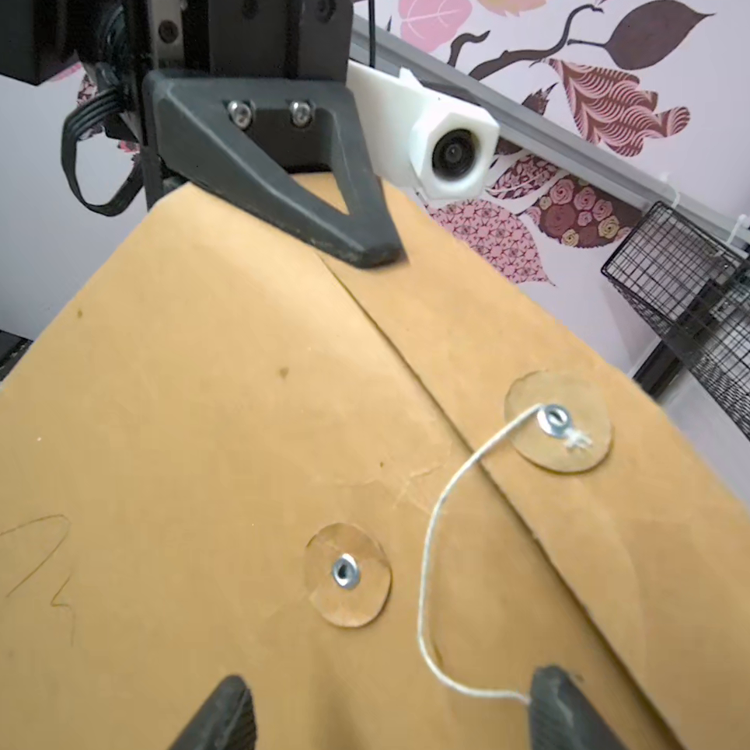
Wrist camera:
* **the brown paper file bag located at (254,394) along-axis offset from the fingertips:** 6.6 cm
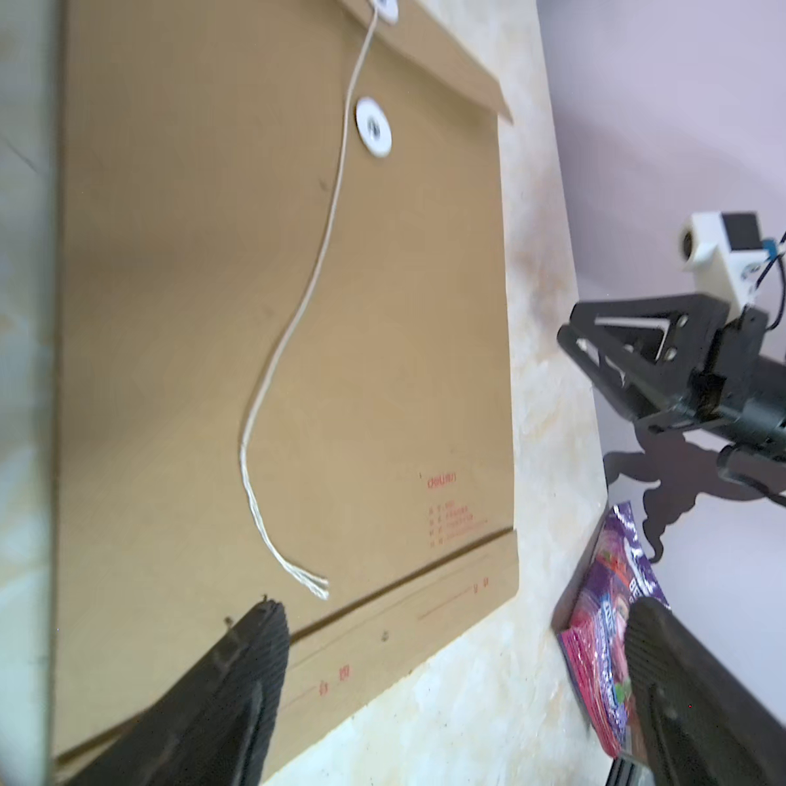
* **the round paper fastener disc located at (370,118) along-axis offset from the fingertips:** 17.5 cm
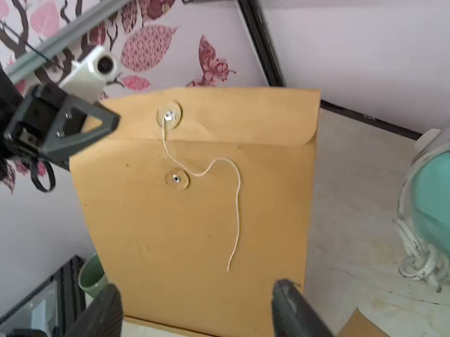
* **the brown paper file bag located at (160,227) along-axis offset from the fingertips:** 15.0 cm
